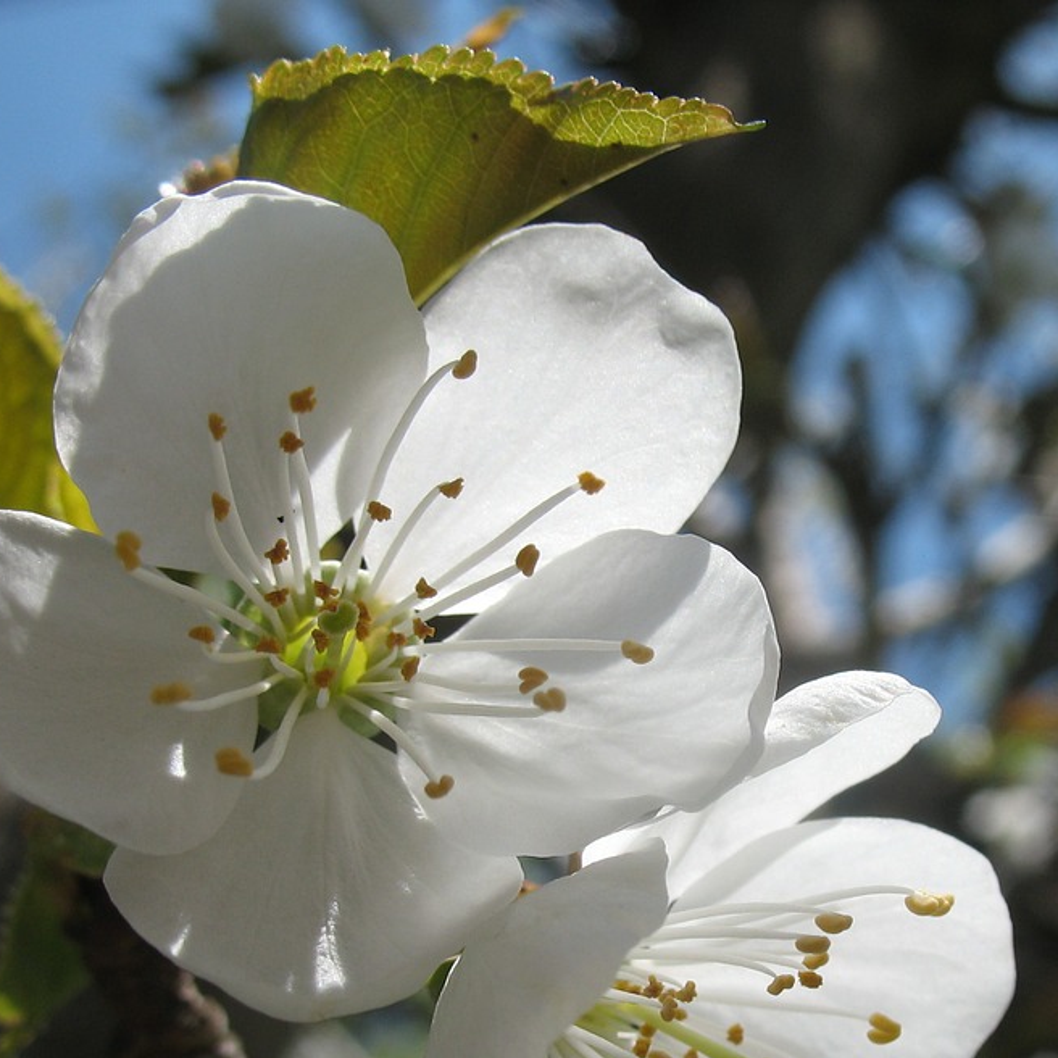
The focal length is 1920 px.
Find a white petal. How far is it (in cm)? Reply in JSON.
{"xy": [313, 884], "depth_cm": 6.8}
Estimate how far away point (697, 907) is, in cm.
8.0
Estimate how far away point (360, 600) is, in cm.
7.7
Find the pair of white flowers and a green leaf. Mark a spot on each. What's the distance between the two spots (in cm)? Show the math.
Pair of white flowers: at (478, 721), depth ≈ 7.3 cm
Green leaf: at (454, 142), depth ≈ 6.7 cm
Gap in the image plane ≈ 2.0 cm
Depth gap = 7.3 − 6.7 = 0.6 cm
Straight-line distance = √(gap in the image plane² + depth gap²) = √(2.0² + 0.6²) = 2.1 cm
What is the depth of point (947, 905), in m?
0.080
